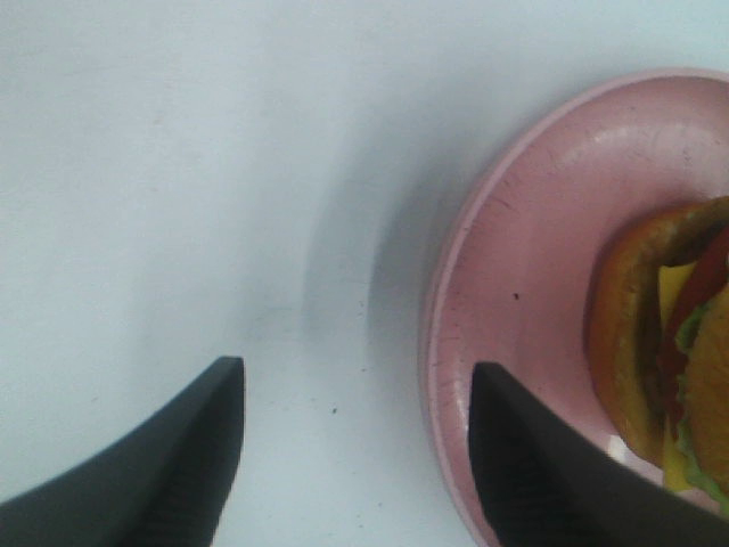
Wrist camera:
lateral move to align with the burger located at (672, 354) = 10 cm to the right
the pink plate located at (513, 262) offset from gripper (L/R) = 5 cm to the right
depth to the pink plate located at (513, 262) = 20 cm
